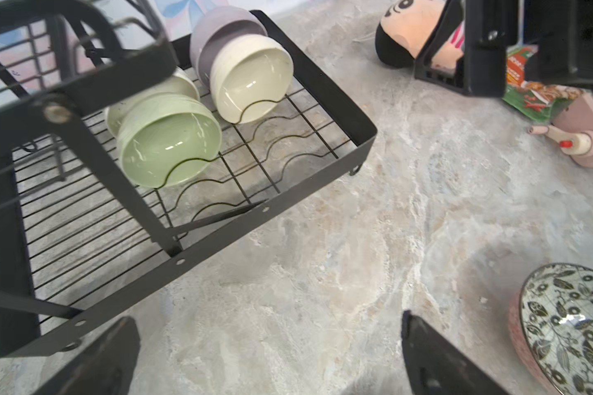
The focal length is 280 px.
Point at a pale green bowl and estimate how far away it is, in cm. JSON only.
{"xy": [167, 146], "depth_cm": 34.6}
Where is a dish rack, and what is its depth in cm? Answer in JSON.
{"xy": [224, 233], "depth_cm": 27.3}
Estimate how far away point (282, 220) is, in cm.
34.2
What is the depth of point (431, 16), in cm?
39.0
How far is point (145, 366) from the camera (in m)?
0.272
